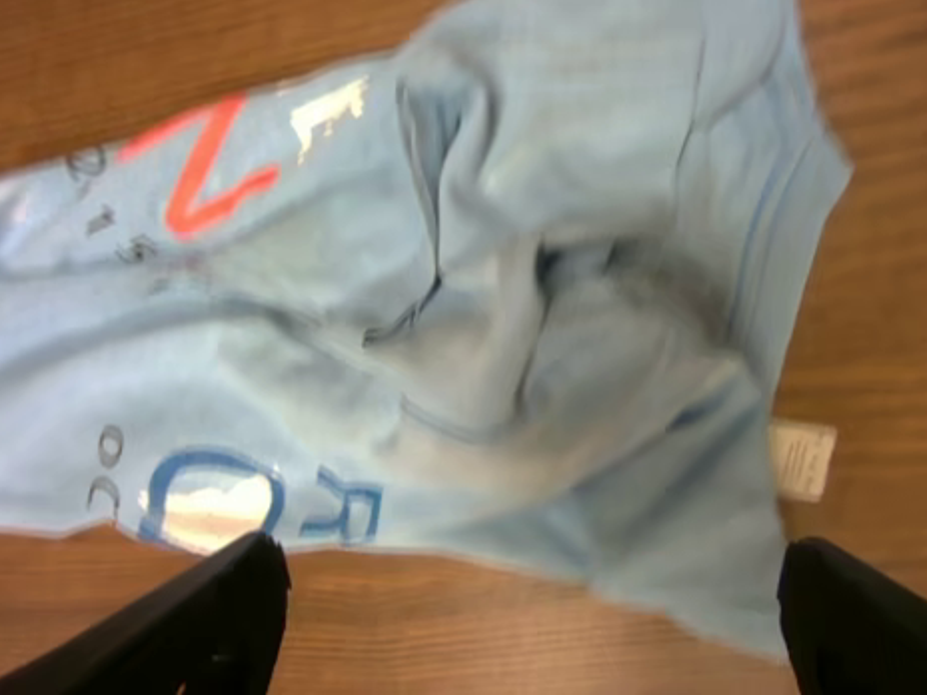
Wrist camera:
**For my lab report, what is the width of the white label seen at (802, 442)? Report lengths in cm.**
2cm, roughly.

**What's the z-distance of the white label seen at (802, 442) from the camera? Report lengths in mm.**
Somewhere near 232mm.

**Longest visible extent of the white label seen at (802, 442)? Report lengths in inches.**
About 1in.

